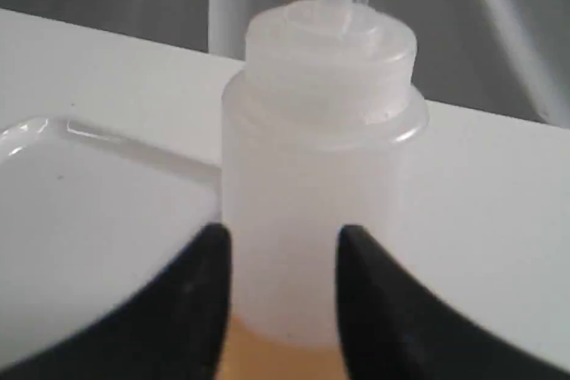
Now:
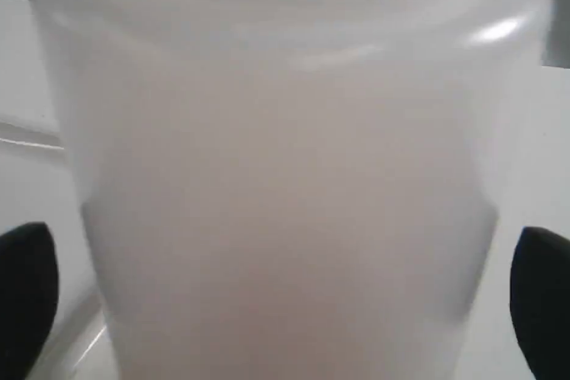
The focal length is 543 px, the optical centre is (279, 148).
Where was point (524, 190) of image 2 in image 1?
[483, 218]
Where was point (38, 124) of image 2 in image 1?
[136, 138]
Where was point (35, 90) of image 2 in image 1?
[132, 112]
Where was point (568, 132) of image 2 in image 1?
[531, 178]
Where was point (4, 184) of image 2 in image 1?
[117, 179]
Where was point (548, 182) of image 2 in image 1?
[504, 214]
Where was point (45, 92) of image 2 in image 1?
[140, 114]
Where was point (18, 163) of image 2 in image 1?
[125, 165]
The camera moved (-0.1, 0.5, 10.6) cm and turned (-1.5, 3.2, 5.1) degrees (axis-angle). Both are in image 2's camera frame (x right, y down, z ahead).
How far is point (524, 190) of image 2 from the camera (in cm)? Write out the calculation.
In image 1: (483, 218)
Lens distortion: small
Corrected for the turn = (483, 218) rotated by (1.5, -3.2, -5.1) degrees = (453, 186)
Disparity in x = 453 - 524 = -71 px
Pixels from centre = 453 - 279 = 174 px
Depth = (focal length * move right - pixels from centre * move ahead) / disparity = (543 * (-0.1) - 174 * 10.6) / (-71) = (-54.3 - 1844.4) / (-71) = -1898.7 / (-71) = 26.7 cm
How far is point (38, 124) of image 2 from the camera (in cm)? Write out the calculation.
In image 1: (136, 138)
Lens distortion: small
Corrected for the turn = (136, 138) rotated by (1.5, -3.2, -5.1) degrees = (102, 138)
Disparity in x = 102 - 38 = 64 px
Pixels from centre = 102 - 279 = -177 px
Depth = (focal length * move right - pixels from centre * move ahead) / disparity = (543 * (-0.1) - (-177) * 10.6) / 64 = (-54.3 - (-1876.2)) / 64 = 1821.9 / 64 = 28.5 cm
